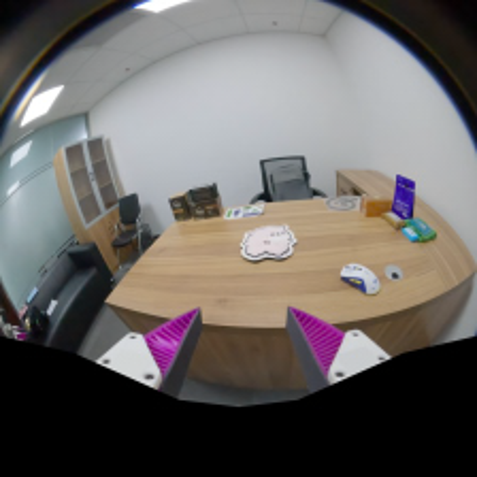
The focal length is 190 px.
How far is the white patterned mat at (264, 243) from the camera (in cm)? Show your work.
Physical size ≈ 18.9 cm
Endpoints: (241, 243), (294, 243)
Size in the image = 294 − 241 = 53 px
Depth = focal length × physical size / size in the image = 190 × 18.9 / 53 = 67.8 cm
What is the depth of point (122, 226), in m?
2.26
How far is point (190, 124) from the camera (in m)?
1.75
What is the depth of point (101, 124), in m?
1.78
